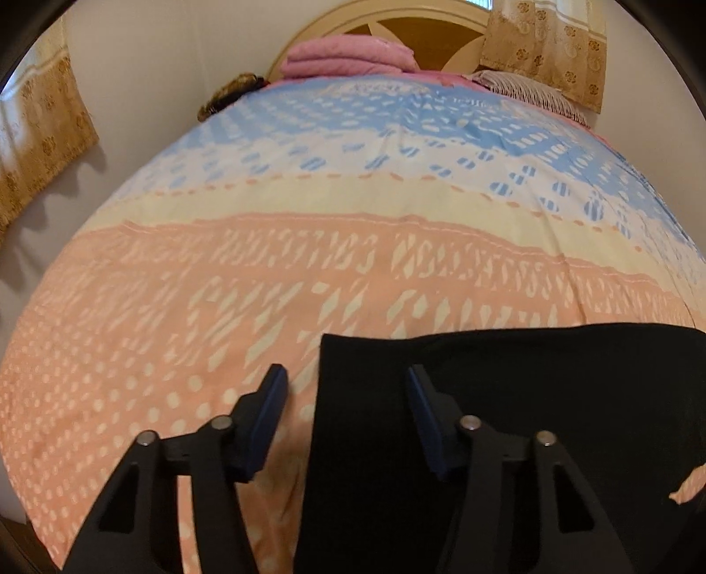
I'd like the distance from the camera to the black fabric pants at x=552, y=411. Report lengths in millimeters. Roughly 101 millimeters.
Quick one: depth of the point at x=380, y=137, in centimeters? Roughly 31.4 centimeters.
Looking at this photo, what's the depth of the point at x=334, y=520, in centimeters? Roughly 8.9 centimeters.
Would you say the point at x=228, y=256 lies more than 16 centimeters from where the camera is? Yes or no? Yes.
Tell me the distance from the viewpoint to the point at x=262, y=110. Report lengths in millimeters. Roughly 521 millimeters.
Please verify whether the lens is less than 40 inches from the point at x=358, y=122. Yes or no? Yes.
